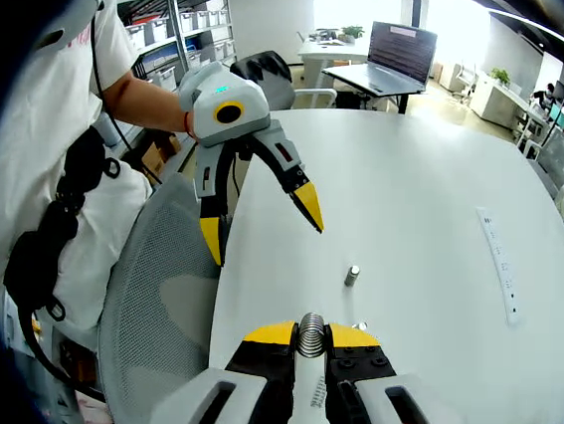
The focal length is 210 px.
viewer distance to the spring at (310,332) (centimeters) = 9.9
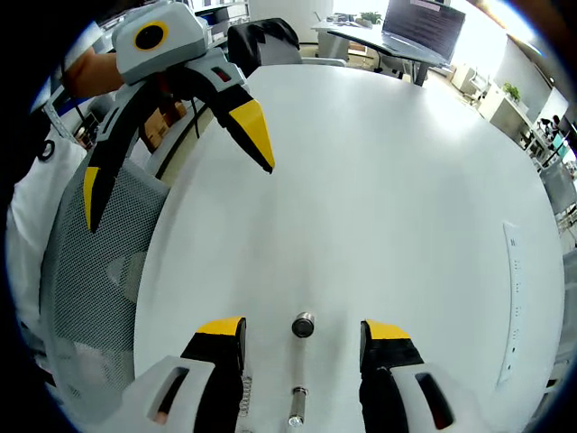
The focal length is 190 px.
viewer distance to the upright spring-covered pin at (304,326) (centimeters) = 11.4
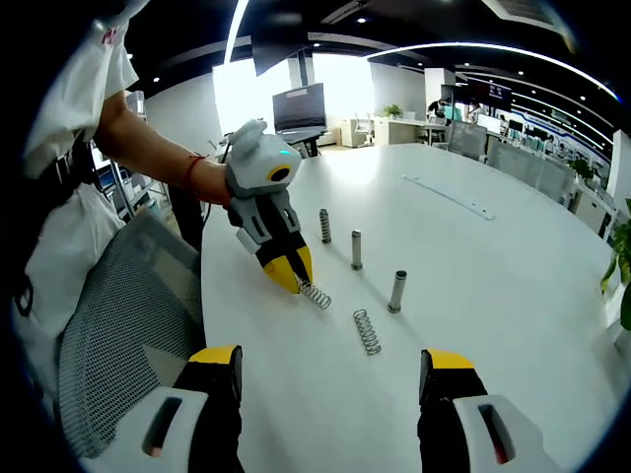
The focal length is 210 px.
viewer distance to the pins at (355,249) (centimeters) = 27.0
